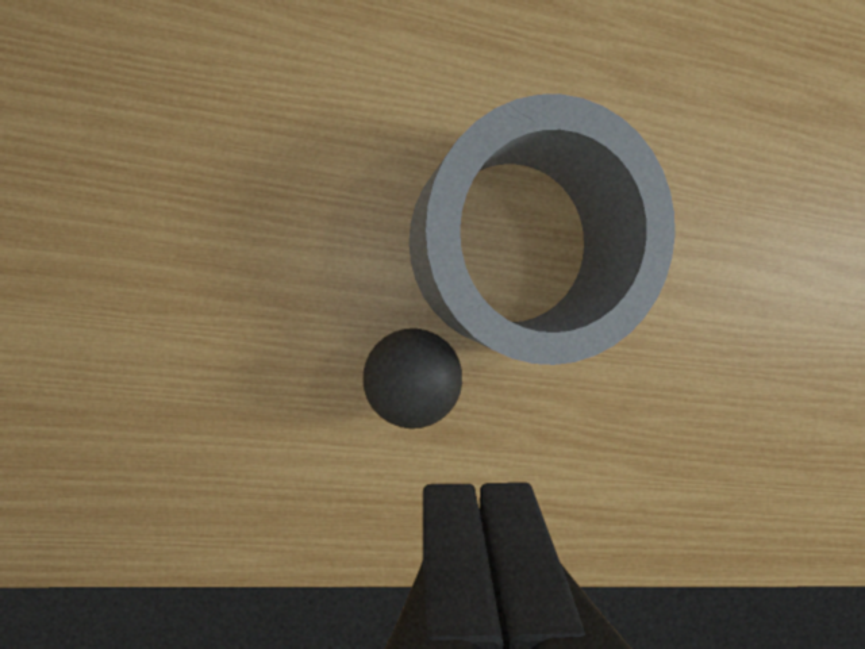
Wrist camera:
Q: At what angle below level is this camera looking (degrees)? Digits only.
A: 78
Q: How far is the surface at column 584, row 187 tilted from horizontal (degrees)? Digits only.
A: 90
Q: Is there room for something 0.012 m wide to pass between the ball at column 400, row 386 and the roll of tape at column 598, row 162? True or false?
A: False.
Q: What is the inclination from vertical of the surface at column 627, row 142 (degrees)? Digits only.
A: 90
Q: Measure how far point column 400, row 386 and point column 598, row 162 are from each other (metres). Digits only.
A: 0.121
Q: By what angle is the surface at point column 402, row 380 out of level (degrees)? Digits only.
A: 21
